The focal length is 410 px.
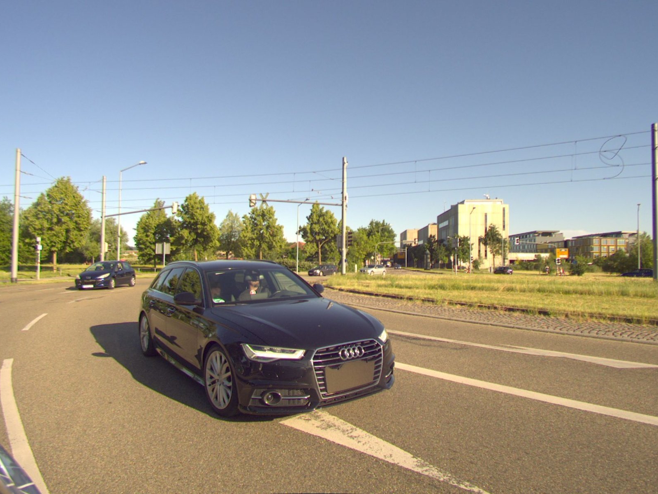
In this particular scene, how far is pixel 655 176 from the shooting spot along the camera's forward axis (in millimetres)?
22321

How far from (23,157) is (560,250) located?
72.0m

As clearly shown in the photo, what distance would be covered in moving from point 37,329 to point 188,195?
4057cm

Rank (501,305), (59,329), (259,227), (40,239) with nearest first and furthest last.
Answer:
(59,329), (501,305), (40,239), (259,227)

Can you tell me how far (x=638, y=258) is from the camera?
216ft

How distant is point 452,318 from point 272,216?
4736cm

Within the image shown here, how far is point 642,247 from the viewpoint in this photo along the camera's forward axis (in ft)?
215

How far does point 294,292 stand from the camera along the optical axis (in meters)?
5.76

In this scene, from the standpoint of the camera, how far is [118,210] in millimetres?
36634

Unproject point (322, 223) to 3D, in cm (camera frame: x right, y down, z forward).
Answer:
(-97, -336, 5946)

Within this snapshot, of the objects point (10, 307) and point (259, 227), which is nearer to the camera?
point (10, 307)

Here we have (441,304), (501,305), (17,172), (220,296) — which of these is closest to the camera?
(220,296)

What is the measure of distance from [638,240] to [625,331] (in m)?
72.2

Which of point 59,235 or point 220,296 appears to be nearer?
point 220,296

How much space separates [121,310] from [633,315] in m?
13.0

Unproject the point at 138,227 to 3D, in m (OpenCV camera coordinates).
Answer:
(-23.91, -2.32, 50.81)

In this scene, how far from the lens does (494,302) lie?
11.5 meters

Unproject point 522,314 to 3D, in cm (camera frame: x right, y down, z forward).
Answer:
(473, 161, 1017)

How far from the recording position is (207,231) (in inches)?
1802

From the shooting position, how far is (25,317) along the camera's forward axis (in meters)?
10.5

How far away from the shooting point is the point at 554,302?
11648mm

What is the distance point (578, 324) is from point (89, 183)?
30357 mm
